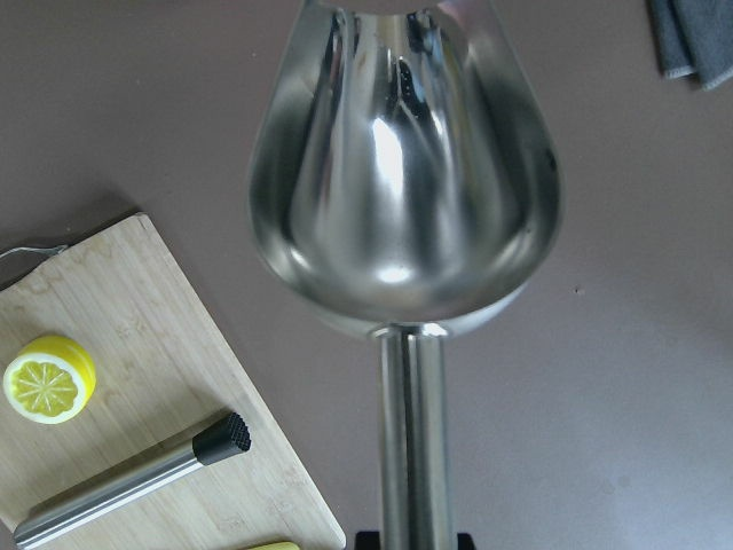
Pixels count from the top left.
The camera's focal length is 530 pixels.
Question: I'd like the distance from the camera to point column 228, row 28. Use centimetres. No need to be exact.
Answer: 37cm.

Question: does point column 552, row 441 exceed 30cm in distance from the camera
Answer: Yes.

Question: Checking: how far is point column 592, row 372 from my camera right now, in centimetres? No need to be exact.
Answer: 45cm.

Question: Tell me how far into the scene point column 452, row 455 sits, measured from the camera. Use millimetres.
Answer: 461mm.

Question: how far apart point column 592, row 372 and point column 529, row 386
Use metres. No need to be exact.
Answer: 0.05m.

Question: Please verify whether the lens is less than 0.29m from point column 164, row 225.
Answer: No.

